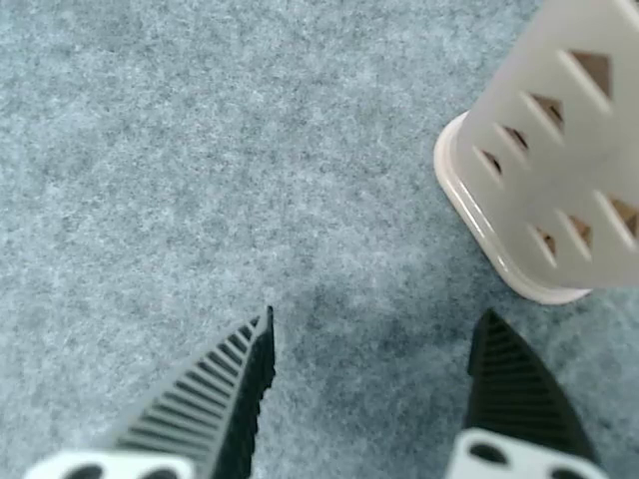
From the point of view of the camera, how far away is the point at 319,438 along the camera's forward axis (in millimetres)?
129

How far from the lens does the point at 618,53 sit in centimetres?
6.6

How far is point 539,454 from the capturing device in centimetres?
6.6

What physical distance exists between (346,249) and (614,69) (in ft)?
0.271

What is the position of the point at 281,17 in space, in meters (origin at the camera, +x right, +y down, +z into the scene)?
(-0.012, -0.073, 0.148)

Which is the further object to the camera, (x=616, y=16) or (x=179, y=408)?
(x=179, y=408)

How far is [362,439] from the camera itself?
12.9cm

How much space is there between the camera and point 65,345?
0.434 ft

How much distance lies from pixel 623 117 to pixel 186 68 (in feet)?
0.403

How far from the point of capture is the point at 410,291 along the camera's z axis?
0.135 m

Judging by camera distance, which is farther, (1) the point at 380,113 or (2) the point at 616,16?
(1) the point at 380,113

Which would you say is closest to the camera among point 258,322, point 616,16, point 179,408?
point 616,16

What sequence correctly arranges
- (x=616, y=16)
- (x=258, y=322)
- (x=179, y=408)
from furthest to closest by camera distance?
(x=258, y=322) → (x=179, y=408) → (x=616, y=16)

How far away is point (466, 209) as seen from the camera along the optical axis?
134mm

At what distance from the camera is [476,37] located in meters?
0.147

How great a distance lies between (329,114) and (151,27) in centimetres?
6.5

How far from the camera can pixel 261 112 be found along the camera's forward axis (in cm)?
14.3

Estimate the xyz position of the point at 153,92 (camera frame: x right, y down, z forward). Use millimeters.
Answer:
(-53, -48, 144)

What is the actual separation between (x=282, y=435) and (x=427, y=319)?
2.11 inches

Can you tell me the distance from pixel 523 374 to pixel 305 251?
69mm

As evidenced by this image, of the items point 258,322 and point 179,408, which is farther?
point 258,322

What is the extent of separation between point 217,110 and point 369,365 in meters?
0.092

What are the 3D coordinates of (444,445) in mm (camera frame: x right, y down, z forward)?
(36, 58, 129)
